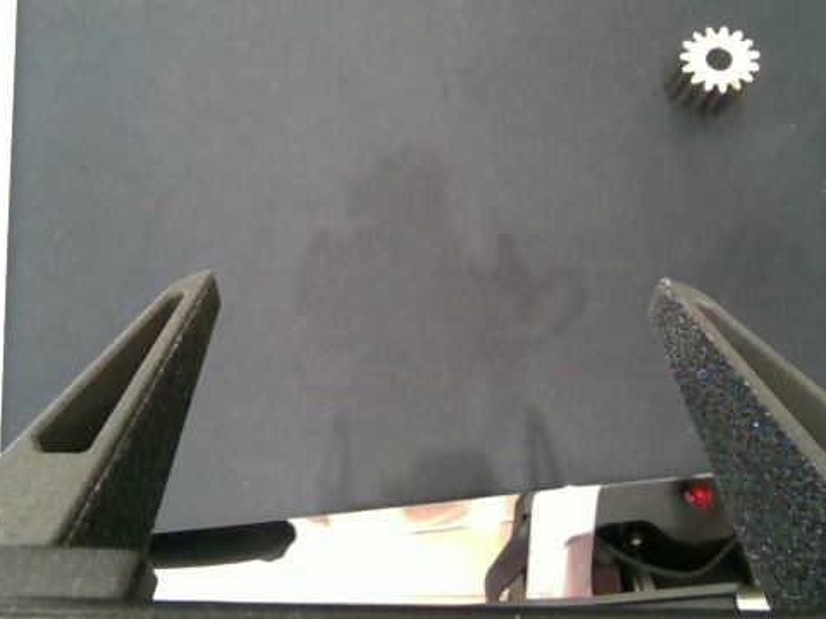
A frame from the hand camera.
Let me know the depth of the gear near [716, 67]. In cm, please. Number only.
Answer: 33.0
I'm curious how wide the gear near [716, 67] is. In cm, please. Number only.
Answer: 3.8
